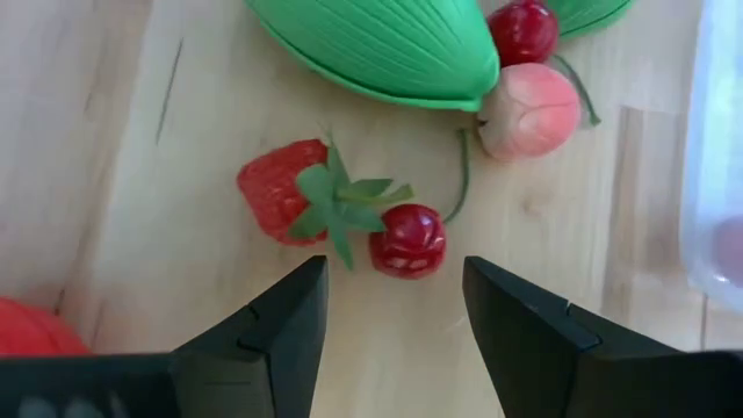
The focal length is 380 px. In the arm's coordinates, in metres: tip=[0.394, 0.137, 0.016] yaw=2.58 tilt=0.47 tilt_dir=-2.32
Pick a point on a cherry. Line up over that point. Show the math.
Cherry: at (408, 242)
Going straight down, the gripper lands at: (403, 272)
Error right in the picture ~ 0.001 m
Error up in the picture ~ 0.009 m
Picture right, in the arm's axes = (cos(yaw), sin(yaw)) = (cos(2.58), sin(2.58)) = (-0.846, 0.533)
Picture up, in the arm's axes = (-sin(yaw), cos(yaw)) = (-0.533, -0.846)
Move = error right * picture right + error up * picture up = 0.001 * (-0.846, 0.533) + 0.009 * (-0.533, -0.846) = (-0.006, -0.007) m
New position = tip + move = (0.394, 0.137) + (-0.006, -0.007) = (0.388, 0.130) m
Length of the move = sqrt((-0.006)**2 + (-0.007)**2) = 0.009 m
Lined up before moving (within 0.02 m)? 0.009 < 0.02, so yes
